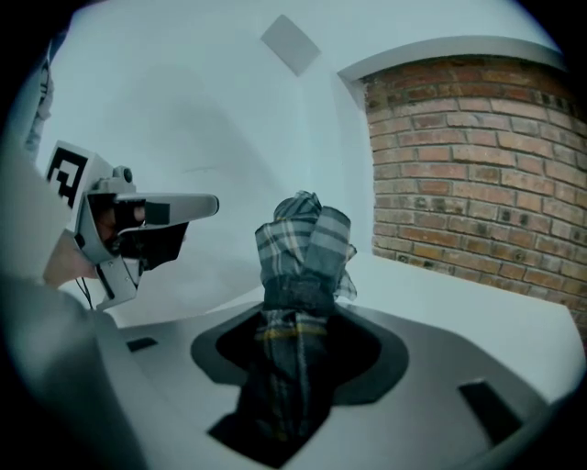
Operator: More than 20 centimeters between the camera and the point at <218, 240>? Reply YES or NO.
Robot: YES
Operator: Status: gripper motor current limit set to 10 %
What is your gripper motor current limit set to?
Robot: My gripper motor current limit is set to 10 %.
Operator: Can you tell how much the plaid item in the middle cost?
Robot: No, I can't tell its price from a photo.
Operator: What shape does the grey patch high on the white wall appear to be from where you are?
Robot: It looks like a diamond, or a tilted four-sided shape.
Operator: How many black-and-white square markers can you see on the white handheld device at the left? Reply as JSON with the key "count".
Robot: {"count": 1}
